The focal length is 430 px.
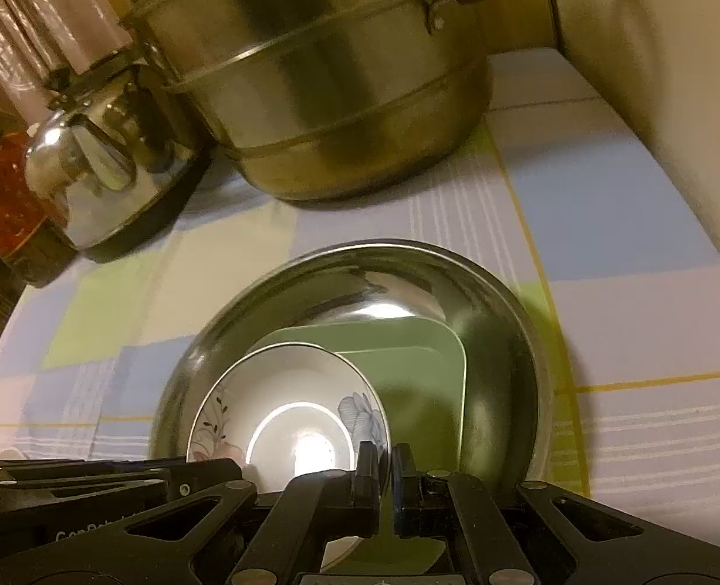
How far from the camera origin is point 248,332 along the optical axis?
0.27m

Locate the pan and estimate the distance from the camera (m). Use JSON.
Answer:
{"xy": [513, 318], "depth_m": 0.185}

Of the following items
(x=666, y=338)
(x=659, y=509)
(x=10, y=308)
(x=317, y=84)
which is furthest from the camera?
(x=10, y=308)

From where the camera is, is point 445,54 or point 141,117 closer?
point 445,54

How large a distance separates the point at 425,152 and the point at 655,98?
191 millimetres

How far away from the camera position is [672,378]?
0.17 m

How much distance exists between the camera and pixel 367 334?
0.809 ft

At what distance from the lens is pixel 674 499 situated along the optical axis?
0.14 meters

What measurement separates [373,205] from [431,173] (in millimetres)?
54

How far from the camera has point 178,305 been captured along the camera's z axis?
0.36 metres

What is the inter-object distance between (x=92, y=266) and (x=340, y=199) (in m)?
0.38

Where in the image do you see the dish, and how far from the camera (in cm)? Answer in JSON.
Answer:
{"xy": [290, 406], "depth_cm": 18.3}

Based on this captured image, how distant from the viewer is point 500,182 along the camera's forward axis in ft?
1.01

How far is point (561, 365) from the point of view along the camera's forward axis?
20.2cm

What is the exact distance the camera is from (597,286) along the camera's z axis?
0.729ft

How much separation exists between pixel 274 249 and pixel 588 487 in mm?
287

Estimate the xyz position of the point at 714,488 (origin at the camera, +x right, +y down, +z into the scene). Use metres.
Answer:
(0.155, 0.080, 0.130)

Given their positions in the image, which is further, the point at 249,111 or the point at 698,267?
the point at 249,111

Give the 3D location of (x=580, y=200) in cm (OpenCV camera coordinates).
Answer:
(14.8, -6.7, 26.8)

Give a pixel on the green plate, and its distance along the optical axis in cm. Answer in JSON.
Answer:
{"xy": [419, 365], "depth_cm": 22.2}
